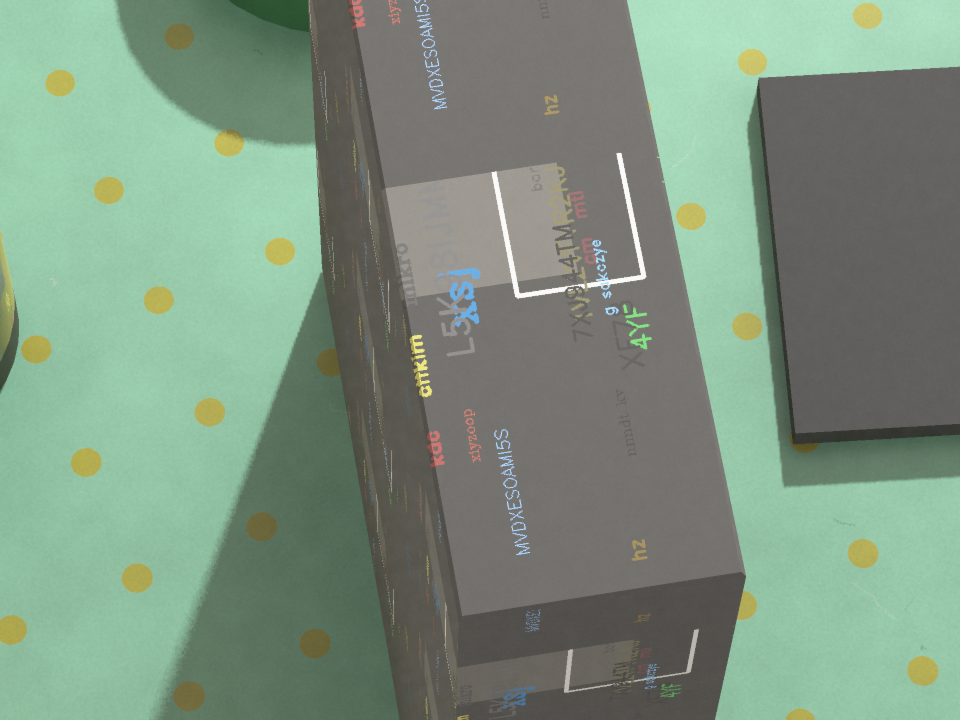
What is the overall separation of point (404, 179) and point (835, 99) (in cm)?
34.6

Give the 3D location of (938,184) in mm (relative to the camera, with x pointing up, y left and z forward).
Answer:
(47, -123, 1130)

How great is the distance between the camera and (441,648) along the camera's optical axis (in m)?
0.848

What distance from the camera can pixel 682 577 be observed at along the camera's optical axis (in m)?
0.783

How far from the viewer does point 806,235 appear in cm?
112.4

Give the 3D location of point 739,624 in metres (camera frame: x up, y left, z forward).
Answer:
(-0.068, -0.067, 1.091)

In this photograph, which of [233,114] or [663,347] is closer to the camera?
[663,347]

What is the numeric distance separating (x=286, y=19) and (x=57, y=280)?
0.317ft

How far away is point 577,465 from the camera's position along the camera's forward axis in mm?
792

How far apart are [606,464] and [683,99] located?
369 millimetres

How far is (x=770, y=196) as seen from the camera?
1129 mm

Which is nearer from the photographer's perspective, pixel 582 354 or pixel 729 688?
pixel 582 354

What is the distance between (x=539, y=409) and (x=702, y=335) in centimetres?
33.0

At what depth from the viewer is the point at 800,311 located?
1.116m

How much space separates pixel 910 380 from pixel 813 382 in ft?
0.084

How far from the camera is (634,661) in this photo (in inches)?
32.31

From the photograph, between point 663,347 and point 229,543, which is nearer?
point 663,347

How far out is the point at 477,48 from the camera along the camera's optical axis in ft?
2.704

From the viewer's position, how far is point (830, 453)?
1.109 m

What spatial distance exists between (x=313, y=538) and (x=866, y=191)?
176mm

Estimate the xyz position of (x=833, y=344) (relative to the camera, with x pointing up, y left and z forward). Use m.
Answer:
(0.004, -0.093, 1.112)
